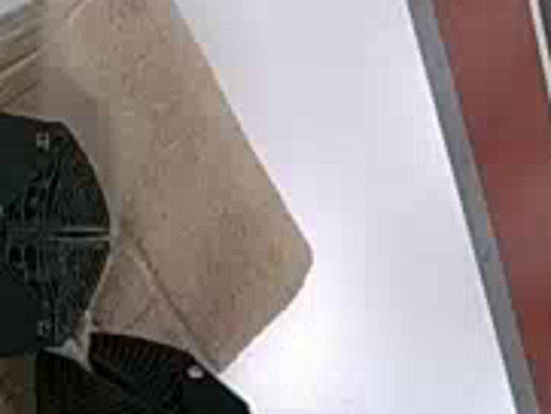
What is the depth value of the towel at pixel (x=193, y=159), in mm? Roughly 304 millimetres.
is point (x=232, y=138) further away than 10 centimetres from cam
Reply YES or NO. YES
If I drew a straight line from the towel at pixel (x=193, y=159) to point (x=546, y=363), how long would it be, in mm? About 2852 millimetres apart.
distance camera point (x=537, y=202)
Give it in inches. About 109.6 inches.
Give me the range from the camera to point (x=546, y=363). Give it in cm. Approximately 277.9 centimetres.
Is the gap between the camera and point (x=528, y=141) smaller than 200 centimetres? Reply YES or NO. NO
